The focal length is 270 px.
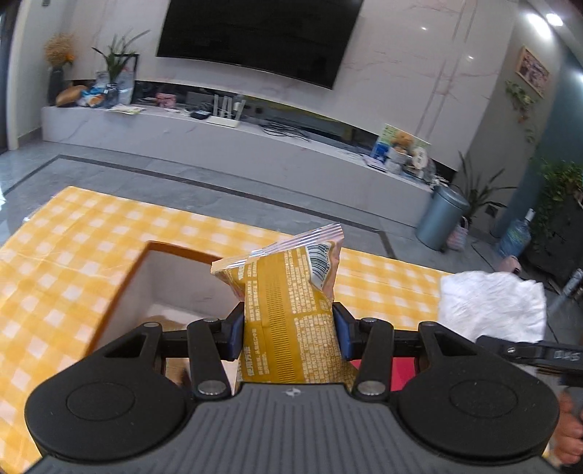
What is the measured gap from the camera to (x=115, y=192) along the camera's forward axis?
1128 millimetres

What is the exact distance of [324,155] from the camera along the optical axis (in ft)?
5.003

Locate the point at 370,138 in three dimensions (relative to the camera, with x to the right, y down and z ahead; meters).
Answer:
(0.526, -0.710, 1.702)

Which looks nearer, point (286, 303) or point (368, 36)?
point (286, 303)

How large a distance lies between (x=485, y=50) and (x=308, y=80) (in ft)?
4.442

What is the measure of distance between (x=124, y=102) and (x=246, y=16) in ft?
3.270

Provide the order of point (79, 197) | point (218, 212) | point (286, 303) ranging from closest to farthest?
point (286, 303), point (79, 197), point (218, 212)

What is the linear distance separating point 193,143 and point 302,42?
88.5 centimetres

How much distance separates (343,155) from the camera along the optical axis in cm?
159.7

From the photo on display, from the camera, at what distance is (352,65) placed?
1.393 m

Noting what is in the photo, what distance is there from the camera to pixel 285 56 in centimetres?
130.1

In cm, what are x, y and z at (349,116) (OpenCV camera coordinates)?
(36.1, -81.8, 159.7)

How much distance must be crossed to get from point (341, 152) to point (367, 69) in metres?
0.582

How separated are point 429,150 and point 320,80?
3.015 feet

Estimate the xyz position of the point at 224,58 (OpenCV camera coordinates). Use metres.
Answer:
(-0.405, -1.091, 1.301)

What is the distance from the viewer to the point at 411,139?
1615 millimetres

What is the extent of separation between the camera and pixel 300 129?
5.512 ft

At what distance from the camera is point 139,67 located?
135.0 centimetres

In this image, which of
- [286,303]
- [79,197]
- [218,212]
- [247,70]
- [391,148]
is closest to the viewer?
[286,303]

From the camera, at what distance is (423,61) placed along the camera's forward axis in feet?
4.341

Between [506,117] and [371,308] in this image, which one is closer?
[371,308]

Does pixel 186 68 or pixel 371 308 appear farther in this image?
pixel 186 68

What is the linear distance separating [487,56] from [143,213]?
2.229m
